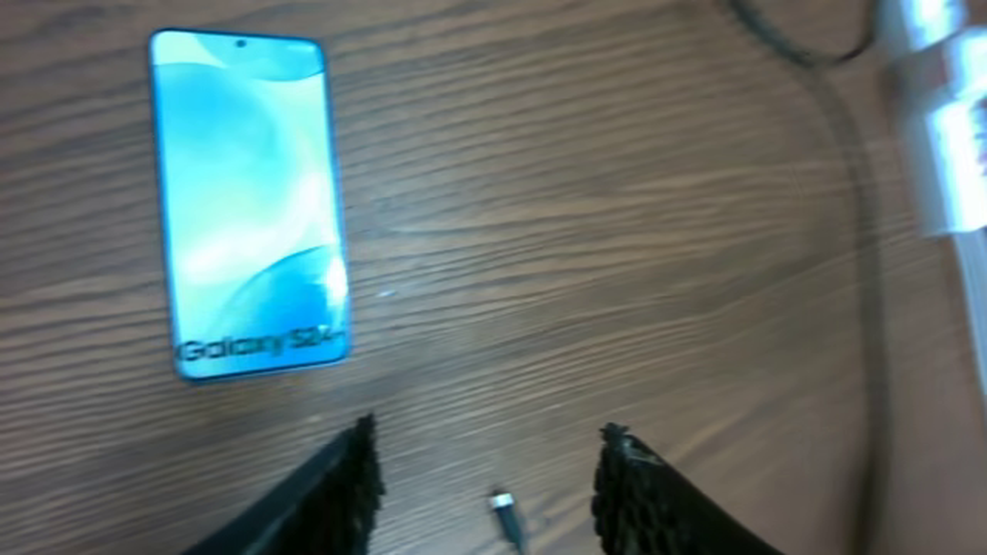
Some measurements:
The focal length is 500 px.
In the real world, how long is the phone? Round it. -> ~15cm
Which sits in front relative to the camera, the phone or the charger? -> the phone
